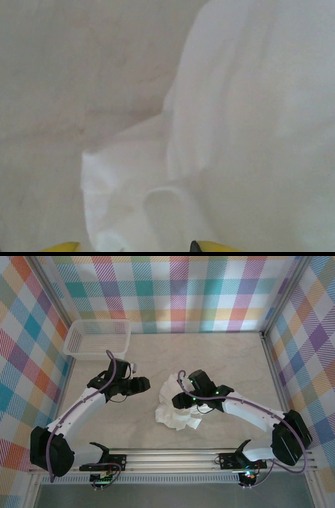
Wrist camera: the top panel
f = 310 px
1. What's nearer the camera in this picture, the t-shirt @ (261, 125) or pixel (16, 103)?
the t-shirt @ (261, 125)
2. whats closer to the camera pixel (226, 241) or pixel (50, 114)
pixel (226, 241)
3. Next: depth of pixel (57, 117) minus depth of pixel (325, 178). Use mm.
about 94 mm
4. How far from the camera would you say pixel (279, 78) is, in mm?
about 212 mm
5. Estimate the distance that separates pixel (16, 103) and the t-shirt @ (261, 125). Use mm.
about 246 mm
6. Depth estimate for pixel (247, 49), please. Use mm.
about 222 mm
